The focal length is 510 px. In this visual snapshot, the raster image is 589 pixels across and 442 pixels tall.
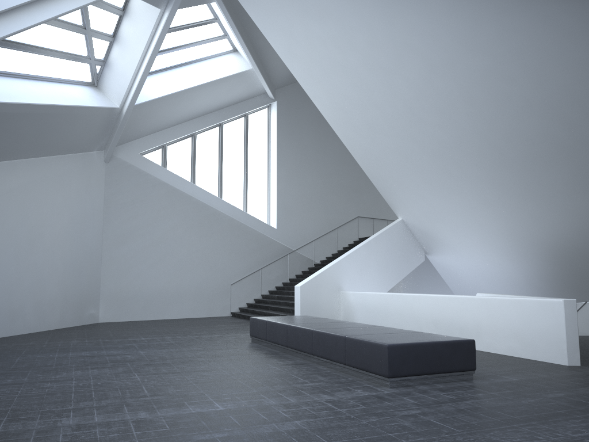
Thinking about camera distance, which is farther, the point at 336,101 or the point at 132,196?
the point at 132,196

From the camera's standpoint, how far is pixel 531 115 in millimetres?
9314

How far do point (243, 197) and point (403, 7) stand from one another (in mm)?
13924

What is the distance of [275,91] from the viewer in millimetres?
23260

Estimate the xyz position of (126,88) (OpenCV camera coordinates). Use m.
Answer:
(-5.27, -4.14, 15.98)

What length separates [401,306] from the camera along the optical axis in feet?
42.3

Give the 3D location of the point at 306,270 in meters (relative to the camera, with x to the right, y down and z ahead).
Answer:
(0.54, 2.26, 23.46)

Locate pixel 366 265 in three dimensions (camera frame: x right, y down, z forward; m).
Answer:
(2.42, 1.49, 17.08)

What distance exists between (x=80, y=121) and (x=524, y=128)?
39.4ft

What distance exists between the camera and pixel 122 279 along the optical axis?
18077 mm

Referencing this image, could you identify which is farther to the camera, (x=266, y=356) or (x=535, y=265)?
(x=535, y=265)

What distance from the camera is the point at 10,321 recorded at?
13.2m

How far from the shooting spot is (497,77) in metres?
9.13

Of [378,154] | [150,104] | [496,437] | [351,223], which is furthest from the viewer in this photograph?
[351,223]

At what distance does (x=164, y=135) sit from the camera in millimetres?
19611

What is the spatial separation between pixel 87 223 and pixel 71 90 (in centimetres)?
437

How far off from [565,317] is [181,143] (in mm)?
15925

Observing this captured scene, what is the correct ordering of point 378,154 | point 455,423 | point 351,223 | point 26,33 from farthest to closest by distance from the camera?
point 351,223
point 378,154
point 26,33
point 455,423

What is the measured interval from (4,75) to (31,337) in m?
6.53

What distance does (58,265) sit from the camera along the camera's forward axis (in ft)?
50.1

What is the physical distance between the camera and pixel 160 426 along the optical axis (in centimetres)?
496

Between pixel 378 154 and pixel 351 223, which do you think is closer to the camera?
pixel 378 154

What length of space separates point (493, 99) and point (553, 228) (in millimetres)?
4059
